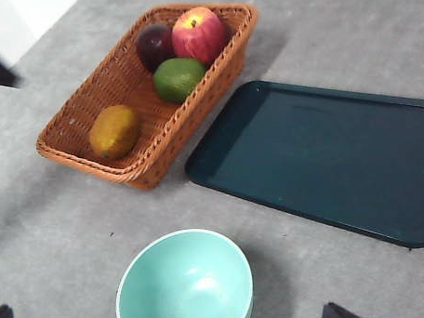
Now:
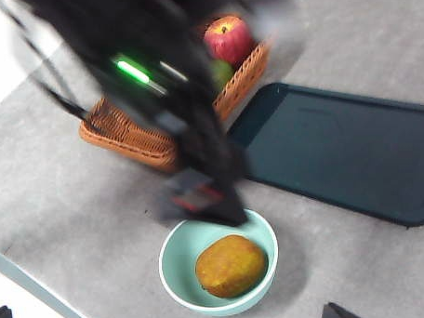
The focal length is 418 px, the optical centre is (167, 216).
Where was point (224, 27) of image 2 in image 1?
[194, 20]
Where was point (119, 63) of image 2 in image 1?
moved
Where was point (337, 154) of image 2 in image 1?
[324, 162]
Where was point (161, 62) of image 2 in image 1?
moved
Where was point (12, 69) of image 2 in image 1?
out of view
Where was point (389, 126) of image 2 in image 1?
[384, 127]
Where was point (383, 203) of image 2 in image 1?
[380, 219]
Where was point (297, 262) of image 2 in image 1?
[280, 294]
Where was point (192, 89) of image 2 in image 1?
moved
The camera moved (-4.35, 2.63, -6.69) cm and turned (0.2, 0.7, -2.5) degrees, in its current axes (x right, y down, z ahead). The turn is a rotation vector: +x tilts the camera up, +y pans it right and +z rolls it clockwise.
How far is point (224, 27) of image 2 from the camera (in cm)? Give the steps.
Match in image 1: (194, 20)
Lens distortion: small
Corrected for the turn = (194, 20) rotated by (-0.2, -0.7, 2.5) degrees = (197, 23)
Parallax in x = 197 - 224 = -27 px
Pixels from centre = 197 - 167 = 30 px
Depth = (focal length * move right - pixels from centre * move ahead) / parallax = (418 * (-4.35) - 30 * (-6.69)) / (-27) = (-1818.3 - (-200.7)) / (-27) = -1617.6 / (-27) = 59.9 cm
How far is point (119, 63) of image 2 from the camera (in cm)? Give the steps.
Match in image 1: it moved, so can't triangulate
Estimated depth ~ 26.8 cm
